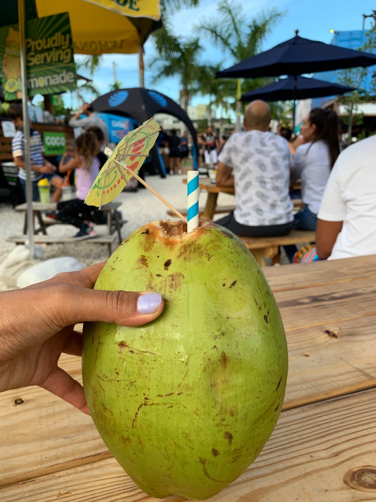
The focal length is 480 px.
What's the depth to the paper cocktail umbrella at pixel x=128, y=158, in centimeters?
39.6 cm, roughly.

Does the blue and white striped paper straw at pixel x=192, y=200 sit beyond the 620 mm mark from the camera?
nope

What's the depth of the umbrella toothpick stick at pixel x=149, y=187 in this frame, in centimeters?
38.4 cm.

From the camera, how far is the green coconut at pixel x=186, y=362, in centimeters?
Somewhere near 32.7 cm.

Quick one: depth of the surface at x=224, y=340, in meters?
Close to 0.332 m.

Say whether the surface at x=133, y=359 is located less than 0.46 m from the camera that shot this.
yep

